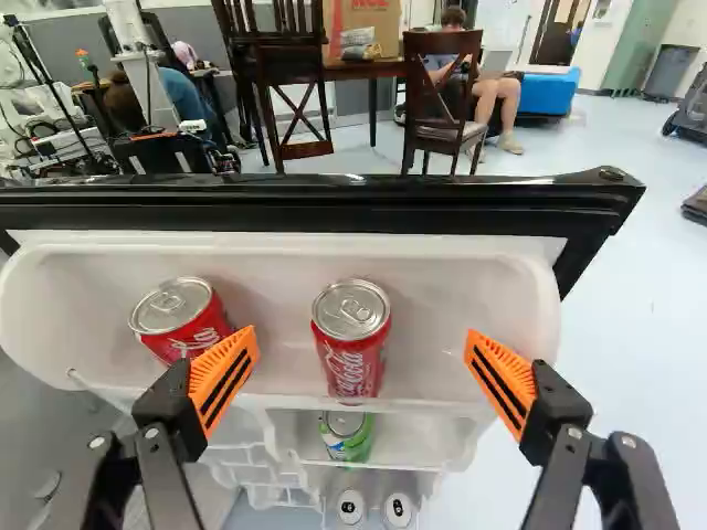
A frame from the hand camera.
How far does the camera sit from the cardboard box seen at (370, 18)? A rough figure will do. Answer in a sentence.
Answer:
The depth of the cardboard box seen at (370, 18) is 6 feet.
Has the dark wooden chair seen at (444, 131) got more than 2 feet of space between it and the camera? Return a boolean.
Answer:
true
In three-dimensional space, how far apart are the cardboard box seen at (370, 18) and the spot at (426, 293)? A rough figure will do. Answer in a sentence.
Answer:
The Euclidean distance from the cardboard box seen at (370, 18) to the spot at (426, 293) measures 8 feet.
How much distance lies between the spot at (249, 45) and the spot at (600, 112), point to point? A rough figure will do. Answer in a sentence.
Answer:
The straight-line distance between the spot at (249, 45) and the spot at (600, 112) is 17 feet.
